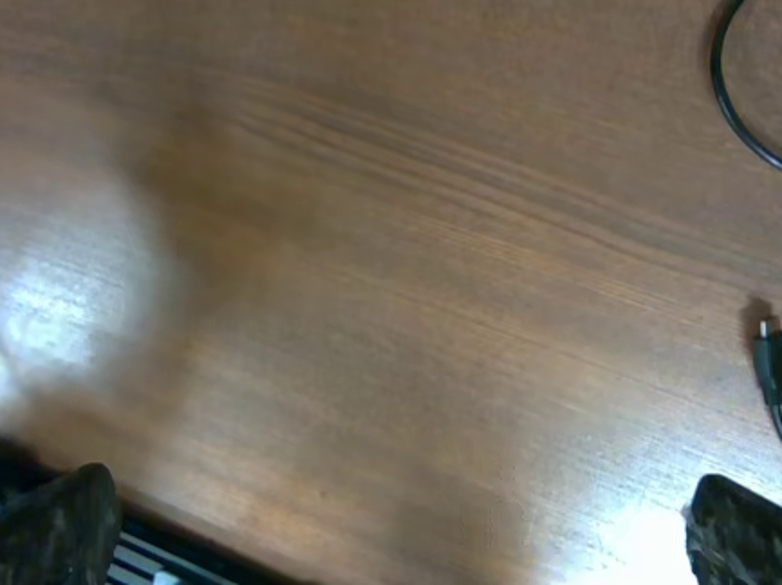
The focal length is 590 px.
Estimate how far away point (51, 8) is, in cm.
41.9
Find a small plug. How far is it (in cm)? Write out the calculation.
Pixel: (772, 338)
Opposite edges: (770, 318), (770, 405)
Size in pixels = 405 - 318 = 87 px
True size: about 5.1 cm
Depth = focal length * true size / size in pixels = 590 * 5.1 / 87 = 34.6 cm
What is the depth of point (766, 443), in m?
0.352
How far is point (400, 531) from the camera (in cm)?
42.5
